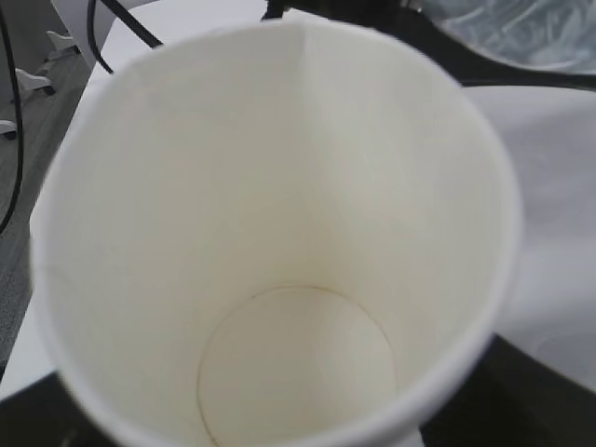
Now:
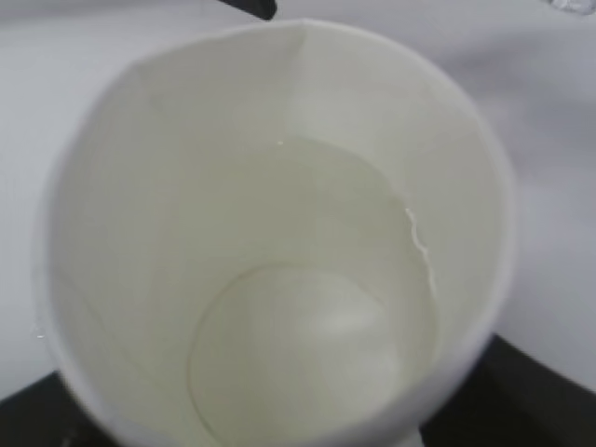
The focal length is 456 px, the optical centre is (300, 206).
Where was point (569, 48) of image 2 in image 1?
out of view
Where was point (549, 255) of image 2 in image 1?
out of view
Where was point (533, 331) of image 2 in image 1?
out of view
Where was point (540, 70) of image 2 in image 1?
out of view
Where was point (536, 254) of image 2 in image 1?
out of view
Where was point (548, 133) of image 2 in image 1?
out of view
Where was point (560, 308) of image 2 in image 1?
out of view
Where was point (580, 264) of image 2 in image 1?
out of view
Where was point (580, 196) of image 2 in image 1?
out of view
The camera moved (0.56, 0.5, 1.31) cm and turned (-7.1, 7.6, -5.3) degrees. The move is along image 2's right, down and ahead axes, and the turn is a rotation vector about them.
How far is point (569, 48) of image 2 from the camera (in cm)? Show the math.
In image 1: out of view, so can't triangulate
Estimated depth ~ 27.9 cm
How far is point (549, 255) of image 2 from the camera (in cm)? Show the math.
In image 1: out of view, so can't triangulate
Estimated depth ~ 19.2 cm
